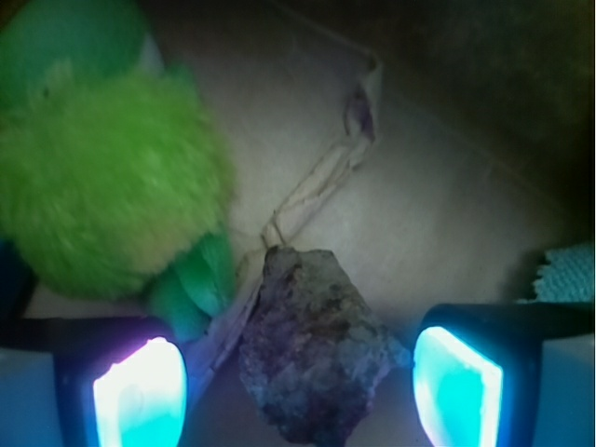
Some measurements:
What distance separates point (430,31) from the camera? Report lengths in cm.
7.9 cm
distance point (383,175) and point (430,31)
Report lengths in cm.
4.1 cm
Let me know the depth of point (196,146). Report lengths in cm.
5.7 cm
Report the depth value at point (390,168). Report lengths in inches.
3.6 in
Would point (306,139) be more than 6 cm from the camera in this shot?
Yep
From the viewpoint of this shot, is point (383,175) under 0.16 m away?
Yep
